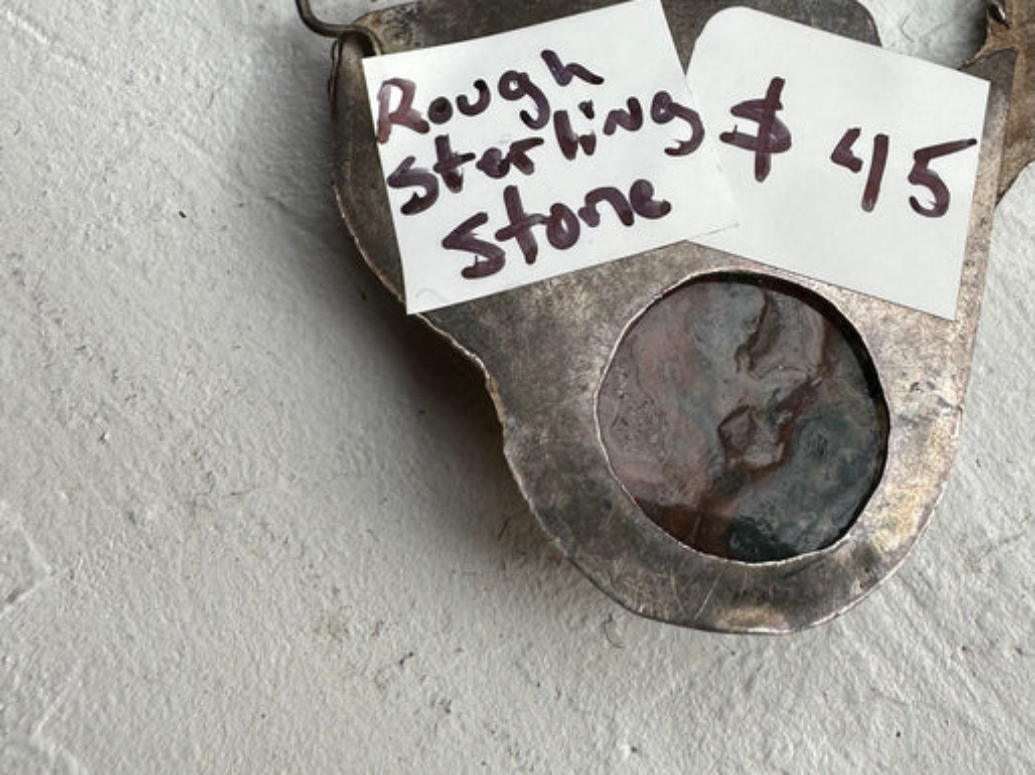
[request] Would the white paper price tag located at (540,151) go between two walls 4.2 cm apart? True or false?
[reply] true
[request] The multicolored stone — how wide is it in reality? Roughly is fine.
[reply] 2 cm wide.
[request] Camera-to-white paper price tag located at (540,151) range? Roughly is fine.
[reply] 17 cm.
